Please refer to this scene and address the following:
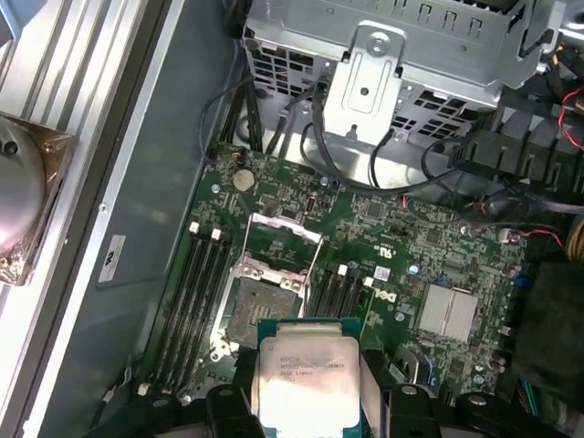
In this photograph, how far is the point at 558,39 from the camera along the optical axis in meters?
0.230

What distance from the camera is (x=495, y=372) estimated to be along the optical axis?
1.047 ft

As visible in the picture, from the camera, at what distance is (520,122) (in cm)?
25.6

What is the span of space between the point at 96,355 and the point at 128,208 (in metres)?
0.107

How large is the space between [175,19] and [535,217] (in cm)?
32.7

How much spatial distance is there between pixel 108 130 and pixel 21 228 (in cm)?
23.2

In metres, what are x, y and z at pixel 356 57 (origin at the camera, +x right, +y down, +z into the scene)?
(0.048, -0.119, 0.260)

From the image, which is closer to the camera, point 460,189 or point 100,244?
point 100,244

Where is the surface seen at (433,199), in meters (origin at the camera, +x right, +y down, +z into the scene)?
(0.137, -0.023, 0.343)

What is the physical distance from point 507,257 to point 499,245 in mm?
13

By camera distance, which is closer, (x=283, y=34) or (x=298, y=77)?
(x=283, y=34)

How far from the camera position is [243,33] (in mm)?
289

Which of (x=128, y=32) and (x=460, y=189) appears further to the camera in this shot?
(x=128, y=32)

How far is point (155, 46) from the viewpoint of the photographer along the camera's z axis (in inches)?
7.54

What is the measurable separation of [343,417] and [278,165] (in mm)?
232

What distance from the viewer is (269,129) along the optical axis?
35.7 centimetres

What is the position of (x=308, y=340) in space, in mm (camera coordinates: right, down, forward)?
(8, 50, 154)

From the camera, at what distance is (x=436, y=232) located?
33.0cm

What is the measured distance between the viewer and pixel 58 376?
183 millimetres

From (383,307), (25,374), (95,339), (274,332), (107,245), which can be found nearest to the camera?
(274,332)

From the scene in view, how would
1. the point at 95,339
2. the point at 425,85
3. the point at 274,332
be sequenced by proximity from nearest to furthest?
1. the point at 274,332
2. the point at 95,339
3. the point at 425,85

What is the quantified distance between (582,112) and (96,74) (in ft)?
1.409

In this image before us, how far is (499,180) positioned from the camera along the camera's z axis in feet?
0.897
